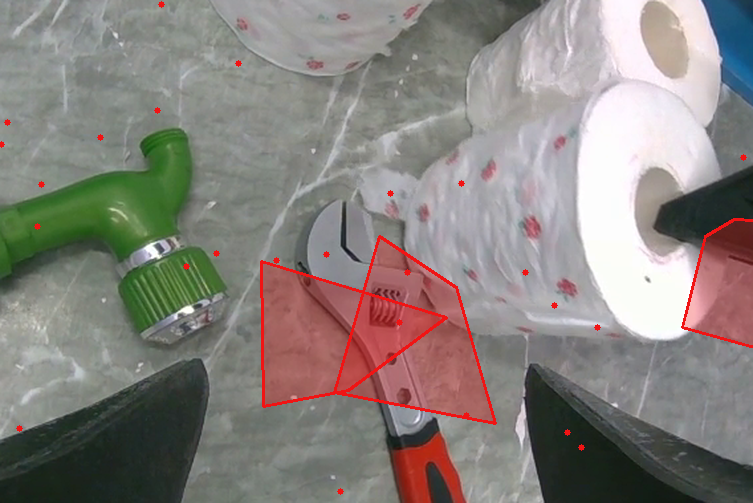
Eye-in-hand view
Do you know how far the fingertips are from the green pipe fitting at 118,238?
~12.9 centimetres

